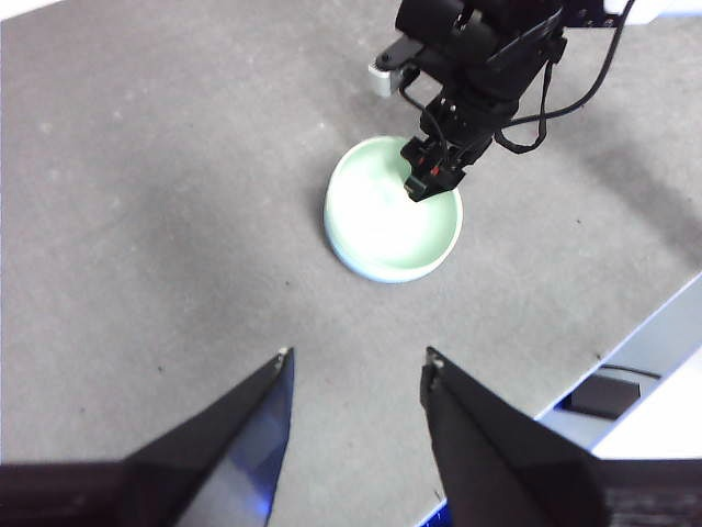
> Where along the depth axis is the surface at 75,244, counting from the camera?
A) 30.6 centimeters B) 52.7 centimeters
B
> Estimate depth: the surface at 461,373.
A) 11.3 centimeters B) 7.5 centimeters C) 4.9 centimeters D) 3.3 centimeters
A
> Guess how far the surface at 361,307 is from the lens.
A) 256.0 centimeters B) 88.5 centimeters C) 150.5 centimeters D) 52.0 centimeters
D
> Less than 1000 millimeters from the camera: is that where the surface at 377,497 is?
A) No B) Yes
B
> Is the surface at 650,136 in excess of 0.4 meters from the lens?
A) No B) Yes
B
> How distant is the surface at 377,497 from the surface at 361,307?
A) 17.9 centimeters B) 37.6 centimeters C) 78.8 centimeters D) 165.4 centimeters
A
